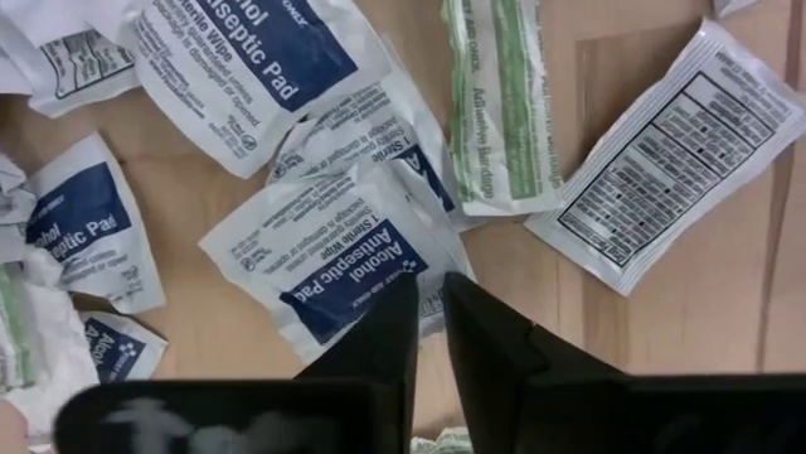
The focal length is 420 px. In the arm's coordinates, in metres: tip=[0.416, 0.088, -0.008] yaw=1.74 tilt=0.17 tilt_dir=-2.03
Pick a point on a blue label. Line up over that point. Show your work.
Blue label: at (329, 298)
Spot straight below the gripper: (442, 293)
Gap right in the picture ≈ -0.028 m
Gap up in the picture ≈ 0.000 m
Picture right, in the arm's axes = (cos(yaw), sin(yaw)) = (cos(1.74), sin(1.74)) = (-0.168, 0.986)
Picture up, in the arm's axes = (-sin(yaw), cos(yaw)) = (-0.986, -0.168)
Move = gap right · picture right + gap up · picture up = -0.028 · (-0.168, 0.986) + 0.000 · (-0.986, -0.168) = (0.005, -0.028) m
Target = tip + move = (0.416, 0.088) + (0.005, -0.028) = (0.421, 0.060) m
Length of the move = √(0.005² + (-0.028)²) = 0.028 m
Lined up before the move (within 0.02 m)? 0.028 ≥ 0.02, so no
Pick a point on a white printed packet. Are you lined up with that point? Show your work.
White printed packet: at (703, 131)
Spot straight below the gripper: (442, 293)
Gap right in the picture ≈ 0.058 m
Gap up in the picture ≈ 0.044 m
Picture right, in the arm's axes = (cos(yaw), sin(yaw)) = (cos(1.74), sin(1.74)) = (-0.168, 0.986)
Picture up, in the arm's axes = (-sin(yaw), cos(yaw)) = (-0.986, -0.168)
Move = gap right · picture right + gap up · picture up = 0.058 · (-0.168, 0.986) + 0.044 · (-0.986, -0.168) = (-0.053, 0.050) m
Target = tip + move = (0.416, 0.088) + (-0.053, 0.050) = (0.363, 0.138) m
Length of the move = √((-0.053)² + 0.050²) = 0.073 m
Lined up (within 0.02 m)? 0.073 ≥ 0.02, so no
